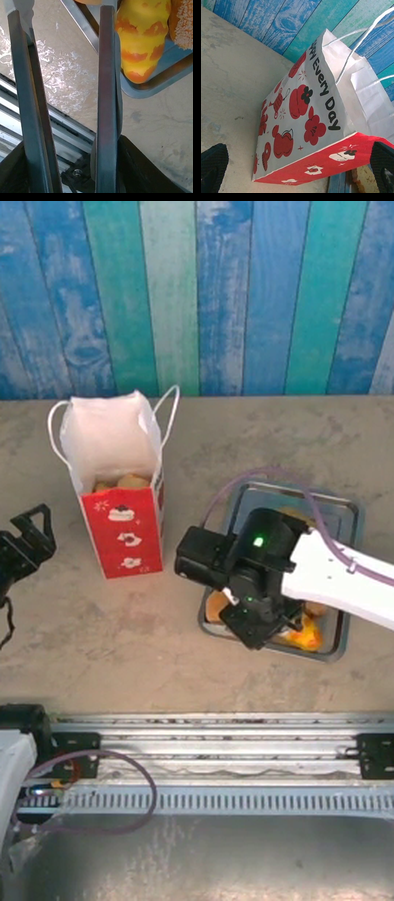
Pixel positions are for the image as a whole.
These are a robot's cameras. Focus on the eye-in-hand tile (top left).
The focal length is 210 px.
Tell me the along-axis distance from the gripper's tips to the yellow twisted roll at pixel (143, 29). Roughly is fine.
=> 14 centimeters
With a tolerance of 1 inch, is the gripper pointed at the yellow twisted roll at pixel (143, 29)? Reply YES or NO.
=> NO
